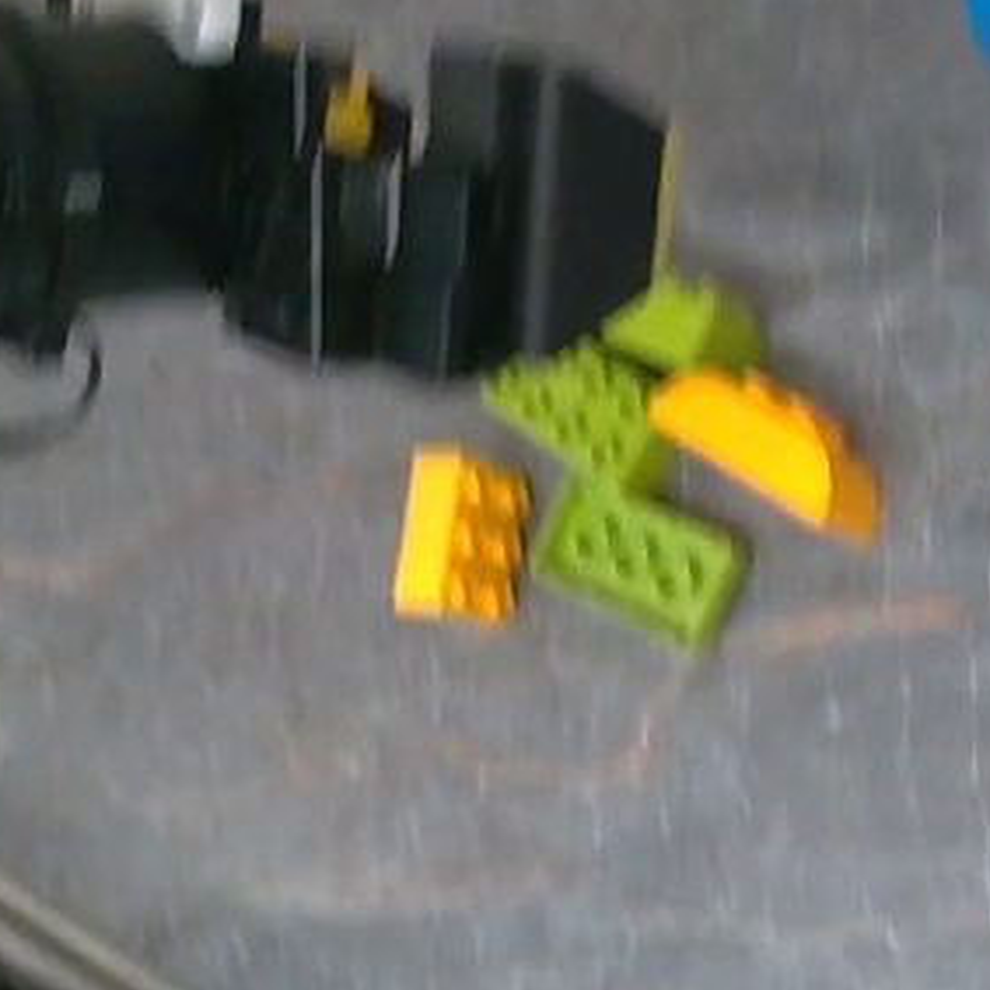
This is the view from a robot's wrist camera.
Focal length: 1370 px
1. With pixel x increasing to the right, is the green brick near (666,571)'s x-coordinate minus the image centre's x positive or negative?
positive
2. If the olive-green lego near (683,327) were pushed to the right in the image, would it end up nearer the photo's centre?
no
